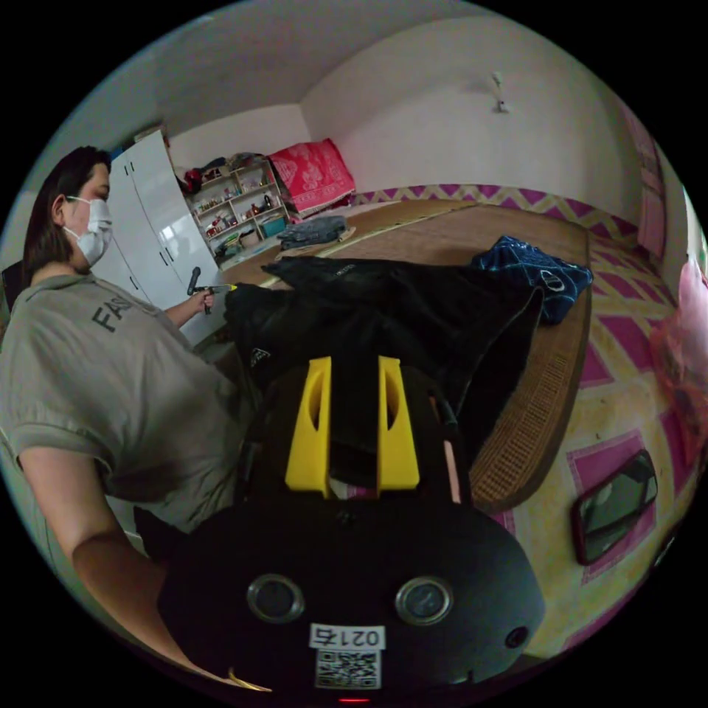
[request] Tell me the distance from the camera to the spot at pixel (226, 258). (in meters) Roughly is fine. Number only.
[reply] 2.5
[request] Checking: how far is the spot at pixel (413, 198) from my camera right now (meters)? Roughly is fine. Number only.
[reply] 2.1
[request] distance camera the spot at pixel (518, 448)
(in meters) Roughly is fine. Number only.
[reply] 0.2
[request] Is distance camera to the spot at pixel (185, 246) smaller than 1 meter?
[reply] No
[request] Where along the depth axis is the spot at pixel (282, 265), counting from the camera (meters)? Roughly is fine. Number only.
[reply] 1.0
[request] quick check: the spot at pixel (514, 438) or the spot at pixel (484, 190) closer to cam?
[reply] spot at pixel (514, 438)
